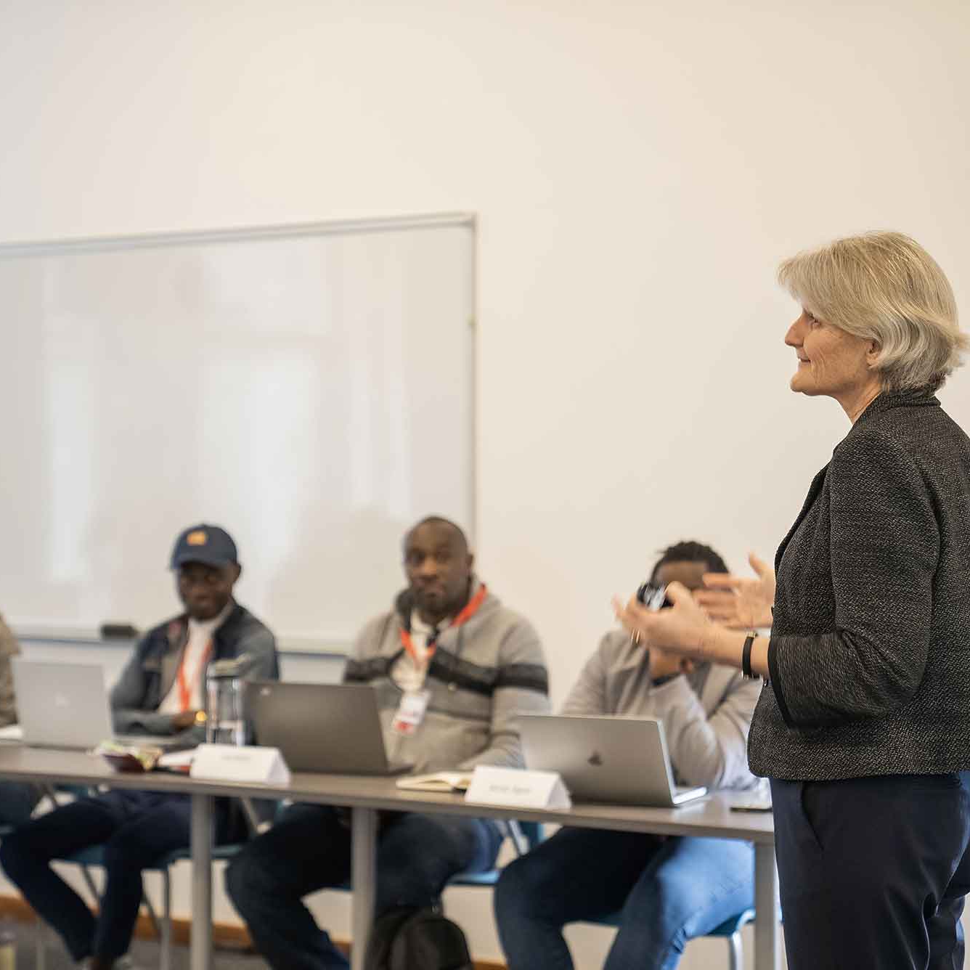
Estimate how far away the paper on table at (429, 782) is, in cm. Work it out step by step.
Opposite edges: (395, 782), (470, 782)
Real size ~ 16.2 cm
Size in the image = 470 - 395 = 75 px
Focal length ~ 1510 px
Distance = focal length * real size / size in the image = 1510 * 16.2 / 75 = 326.2 cm
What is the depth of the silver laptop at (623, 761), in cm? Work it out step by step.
Opposite edges: (517, 718), (707, 793)
Real size ~ 40.7 cm
Size in the image = sqrt((707 - 517)**2 + (793 - 718)**2) = 204 px
Distance = focal length * real size / size in the image = 1510 * 40.7 / 204 = 301.3 cm
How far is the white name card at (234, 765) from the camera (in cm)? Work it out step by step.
Opposite edges: (190, 763), (290, 771)
Real size ~ 22.2 cm
Size in the image = sqrt((290 - 190)**2 + (771 - 763)**2) = 100 px
Distance = focal length * real size / size in the image = 1510 * 22.2 / 100 = 335.2 cm
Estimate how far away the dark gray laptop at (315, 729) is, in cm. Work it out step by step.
Opposite edges: (247, 685), (405, 771)
Real size ~ 40.5 cm
Size in the image = sqrt((405 - 247)**2 + (771 - 685)**2) = 180 px
Distance = focal length * real size / size in the image = 1510 * 40.5 / 180 = 339.8 cm
